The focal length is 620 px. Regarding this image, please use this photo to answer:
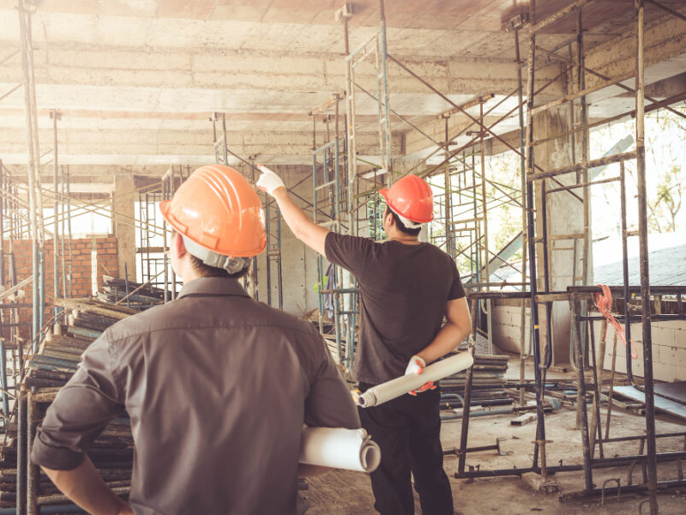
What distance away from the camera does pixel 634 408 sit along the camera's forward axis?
718cm

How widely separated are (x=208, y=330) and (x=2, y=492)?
3.76 meters

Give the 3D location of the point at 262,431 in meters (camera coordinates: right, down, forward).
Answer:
(-0.20, 0.44, 1.58)

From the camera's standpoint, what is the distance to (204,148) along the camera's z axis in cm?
1292

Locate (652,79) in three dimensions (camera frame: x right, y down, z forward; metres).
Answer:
(4.70, -2.70, 9.32)

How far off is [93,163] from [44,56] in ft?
23.8

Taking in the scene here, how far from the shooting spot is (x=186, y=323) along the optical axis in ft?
5.07

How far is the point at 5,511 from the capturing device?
3947 millimetres

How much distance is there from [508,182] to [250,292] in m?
23.8

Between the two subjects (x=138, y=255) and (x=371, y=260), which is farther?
(x=138, y=255)

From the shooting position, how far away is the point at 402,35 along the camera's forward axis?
27.5 ft

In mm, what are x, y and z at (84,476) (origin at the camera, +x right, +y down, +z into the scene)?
(-680, 577, 1635)

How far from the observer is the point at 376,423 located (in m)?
3.22

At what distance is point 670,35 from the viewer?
8010 millimetres

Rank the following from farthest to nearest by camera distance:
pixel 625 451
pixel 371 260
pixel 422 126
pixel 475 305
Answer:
pixel 422 126 > pixel 625 451 > pixel 475 305 > pixel 371 260

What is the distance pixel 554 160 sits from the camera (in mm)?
9701

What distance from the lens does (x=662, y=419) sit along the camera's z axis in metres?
6.85

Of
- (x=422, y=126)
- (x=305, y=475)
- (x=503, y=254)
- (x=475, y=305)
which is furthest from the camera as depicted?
(x=503, y=254)

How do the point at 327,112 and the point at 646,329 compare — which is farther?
the point at 327,112

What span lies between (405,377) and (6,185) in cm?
1296

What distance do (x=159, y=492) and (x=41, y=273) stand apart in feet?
16.0

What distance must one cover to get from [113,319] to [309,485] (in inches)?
80.2

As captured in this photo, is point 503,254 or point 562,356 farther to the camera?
point 503,254
